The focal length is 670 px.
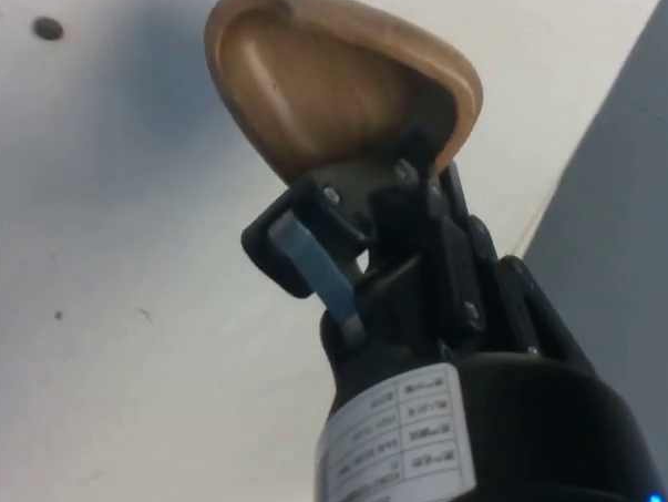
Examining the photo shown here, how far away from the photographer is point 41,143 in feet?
0.91

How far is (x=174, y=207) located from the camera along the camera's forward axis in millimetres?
326

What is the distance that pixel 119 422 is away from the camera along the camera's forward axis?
400 mm

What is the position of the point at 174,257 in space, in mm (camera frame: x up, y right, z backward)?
(-3, -82, -344)

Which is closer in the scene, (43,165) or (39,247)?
(43,165)

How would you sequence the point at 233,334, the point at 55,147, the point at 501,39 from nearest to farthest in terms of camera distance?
the point at 55,147
the point at 501,39
the point at 233,334

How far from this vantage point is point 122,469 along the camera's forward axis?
42.7 centimetres

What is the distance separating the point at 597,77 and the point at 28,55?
319 millimetres

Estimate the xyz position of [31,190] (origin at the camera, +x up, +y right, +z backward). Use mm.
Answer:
(26, -127, -286)

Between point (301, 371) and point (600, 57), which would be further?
point (301, 371)

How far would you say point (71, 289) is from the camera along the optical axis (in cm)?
32.7

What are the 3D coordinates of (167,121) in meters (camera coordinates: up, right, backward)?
(0.057, -0.073, -0.298)

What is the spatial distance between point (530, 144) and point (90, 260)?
0.27m

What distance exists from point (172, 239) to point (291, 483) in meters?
0.29

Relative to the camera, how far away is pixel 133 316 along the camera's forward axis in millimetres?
355

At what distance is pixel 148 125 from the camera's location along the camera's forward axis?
29.5cm

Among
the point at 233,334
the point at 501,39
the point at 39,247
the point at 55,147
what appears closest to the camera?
the point at 55,147

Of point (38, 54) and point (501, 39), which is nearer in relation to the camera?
point (38, 54)

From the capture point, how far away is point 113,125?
0.29m

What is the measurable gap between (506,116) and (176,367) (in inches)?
9.57

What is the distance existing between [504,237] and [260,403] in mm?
204

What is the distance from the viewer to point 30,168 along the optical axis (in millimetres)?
281

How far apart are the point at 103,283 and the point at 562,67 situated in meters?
0.28
